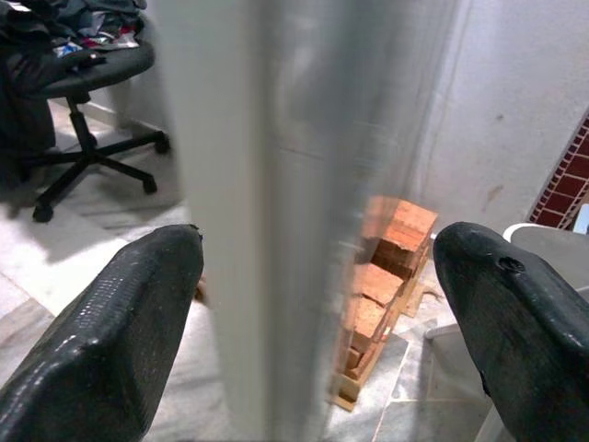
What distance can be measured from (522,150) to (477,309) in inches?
36.59

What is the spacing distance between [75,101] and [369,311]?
1143mm

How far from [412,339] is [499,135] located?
0.523 metres

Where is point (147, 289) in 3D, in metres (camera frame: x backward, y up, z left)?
(-0.067, -0.012, 0.027)

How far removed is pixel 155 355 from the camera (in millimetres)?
71

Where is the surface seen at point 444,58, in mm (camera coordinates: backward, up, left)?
(-846, 368, -331)

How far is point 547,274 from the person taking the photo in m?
0.070

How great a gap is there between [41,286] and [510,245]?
1200 millimetres

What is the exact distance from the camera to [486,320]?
0.247ft

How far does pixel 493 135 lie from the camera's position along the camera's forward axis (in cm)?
87.0

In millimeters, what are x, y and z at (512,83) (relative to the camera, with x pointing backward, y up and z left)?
(-807, 298, -464)

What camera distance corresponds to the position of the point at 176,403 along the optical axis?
78.8 centimetres

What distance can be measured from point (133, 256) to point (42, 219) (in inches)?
54.60

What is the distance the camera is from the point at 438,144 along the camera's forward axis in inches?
36.98

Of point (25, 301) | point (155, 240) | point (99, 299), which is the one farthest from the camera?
point (25, 301)

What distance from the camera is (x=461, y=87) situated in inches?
33.72

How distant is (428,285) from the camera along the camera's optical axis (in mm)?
1038

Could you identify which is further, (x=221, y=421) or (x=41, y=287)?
(x=41, y=287)

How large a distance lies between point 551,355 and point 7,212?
1574mm

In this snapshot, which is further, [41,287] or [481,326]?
[41,287]

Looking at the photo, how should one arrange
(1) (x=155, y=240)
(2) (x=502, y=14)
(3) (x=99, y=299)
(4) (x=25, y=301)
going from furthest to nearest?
(4) (x=25, y=301) → (2) (x=502, y=14) → (1) (x=155, y=240) → (3) (x=99, y=299)

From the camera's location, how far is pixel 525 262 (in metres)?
0.074

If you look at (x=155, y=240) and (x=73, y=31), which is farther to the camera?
(x=73, y=31)
